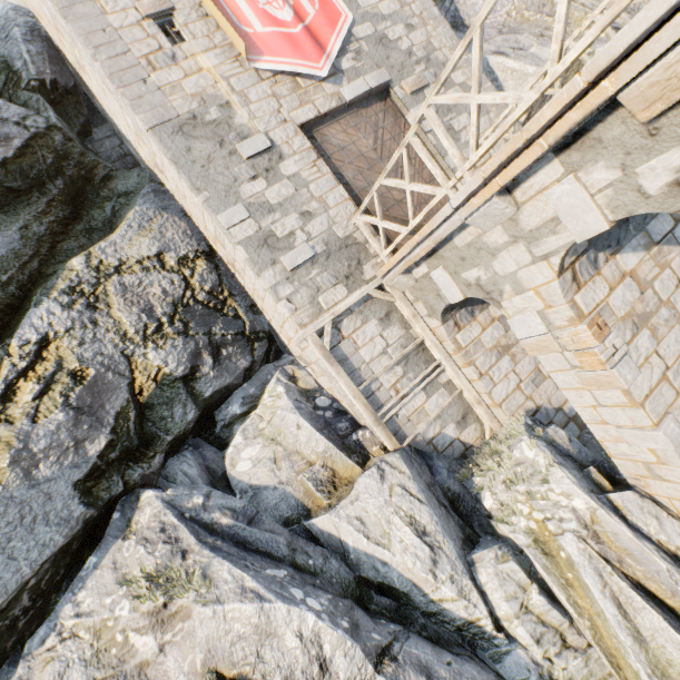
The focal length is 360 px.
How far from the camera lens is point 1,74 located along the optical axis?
875cm

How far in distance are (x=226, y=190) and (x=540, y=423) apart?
873 centimetres

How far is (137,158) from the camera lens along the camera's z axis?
10159 mm

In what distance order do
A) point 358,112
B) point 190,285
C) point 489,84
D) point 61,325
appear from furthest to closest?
1. point 489,84
2. point 358,112
3. point 190,285
4. point 61,325

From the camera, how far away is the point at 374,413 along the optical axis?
755 cm

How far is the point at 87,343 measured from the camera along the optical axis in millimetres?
7090

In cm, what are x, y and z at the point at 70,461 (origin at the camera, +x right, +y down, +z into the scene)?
(-472, 213, 623)

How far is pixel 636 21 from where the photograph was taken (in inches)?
111

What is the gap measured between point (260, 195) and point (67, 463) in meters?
6.40

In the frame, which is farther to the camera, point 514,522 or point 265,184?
point 265,184

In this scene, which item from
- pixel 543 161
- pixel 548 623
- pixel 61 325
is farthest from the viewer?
pixel 61 325

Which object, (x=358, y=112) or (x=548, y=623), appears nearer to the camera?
(x=548, y=623)

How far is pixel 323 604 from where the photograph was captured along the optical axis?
523 cm

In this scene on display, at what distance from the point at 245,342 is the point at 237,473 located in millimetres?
3112

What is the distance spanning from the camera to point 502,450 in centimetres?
707

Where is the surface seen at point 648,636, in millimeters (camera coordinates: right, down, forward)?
(4430, 4257, 5033)

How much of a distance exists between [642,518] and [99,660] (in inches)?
344

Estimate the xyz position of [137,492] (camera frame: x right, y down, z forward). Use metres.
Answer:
(-3.91, 2.95, 6.86)

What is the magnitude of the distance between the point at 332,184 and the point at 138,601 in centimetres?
870

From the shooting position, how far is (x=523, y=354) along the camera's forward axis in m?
8.41

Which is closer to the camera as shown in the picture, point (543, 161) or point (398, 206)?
point (543, 161)

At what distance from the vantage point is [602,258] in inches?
214

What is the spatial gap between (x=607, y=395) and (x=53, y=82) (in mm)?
14083
